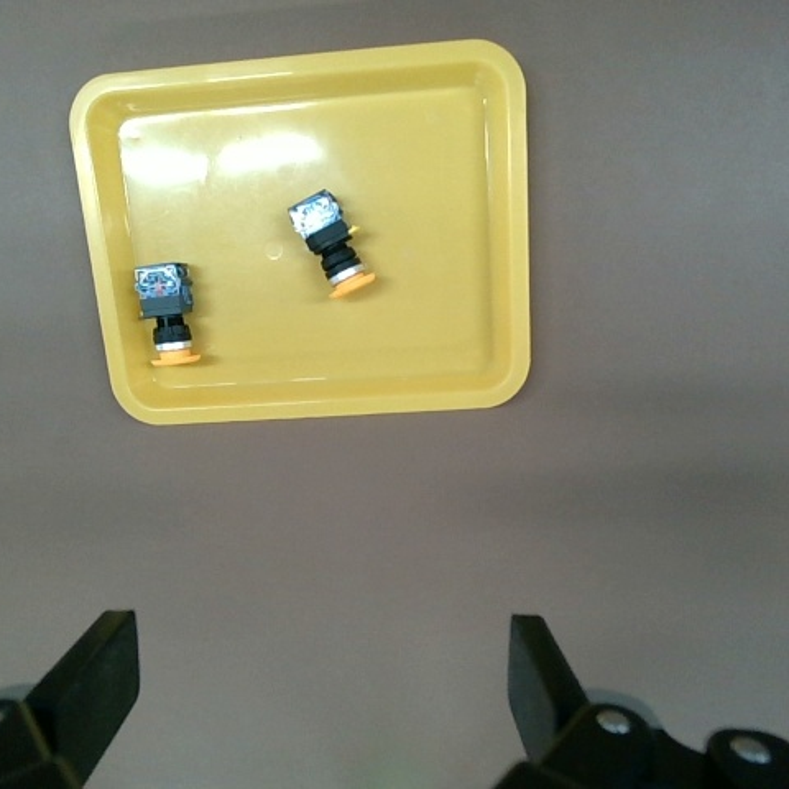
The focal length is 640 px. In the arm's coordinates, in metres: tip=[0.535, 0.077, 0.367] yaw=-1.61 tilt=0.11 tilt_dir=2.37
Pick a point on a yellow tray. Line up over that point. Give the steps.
Yellow tray: pixel (194, 155)
Where the gripper would land: (388, 382)
Gap right in the image ≈ -0.149 m
Gap up in the image ≈ 0.179 m
Image right, in the arm's axes = (cos(yaw), sin(yaw)) = (cos(-1.61), sin(-1.61)) = (-0.039, -0.999)
Image up, in the arm's axes = (-sin(yaw), cos(yaw)) = (0.999, -0.039)
Move = gap right × image right + gap up × image up = -0.149 × (-0.039, -0.999) + 0.179 × (0.999, -0.039) = (0.185, 0.142) m
New position = tip + move = (0.535, 0.077) + (0.185, 0.142) = (0.720, 0.219) m
Length of the move = √(0.185² + 0.142²) = 0.233 m
Lined up to begin with (within 0.02 m)? 0.233 ≥ 0.02, so no
